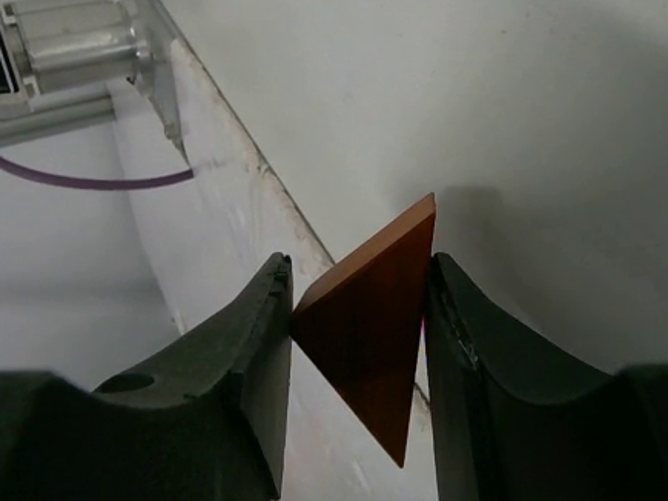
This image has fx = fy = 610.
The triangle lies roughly 1.8cm from the fingertips.
